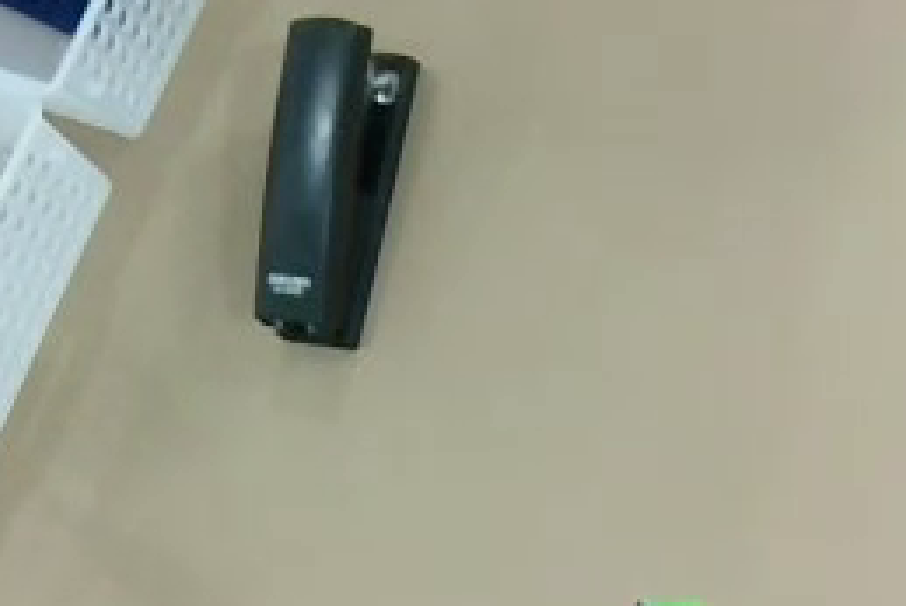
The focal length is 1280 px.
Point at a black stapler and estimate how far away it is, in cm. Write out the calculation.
Pixel: (348, 99)
Endpoints: (296, 341), (359, 25)
Apparent size = √((359 - 296)² + (341 - 25)²) = 322 px
True size ≈ 11.6 cm
Depth = focal length · true size / apparent size = 1280 · 11.6 / 322 = 46.1 cm
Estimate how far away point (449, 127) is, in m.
0.484
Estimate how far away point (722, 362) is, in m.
0.414
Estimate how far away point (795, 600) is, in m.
0.381
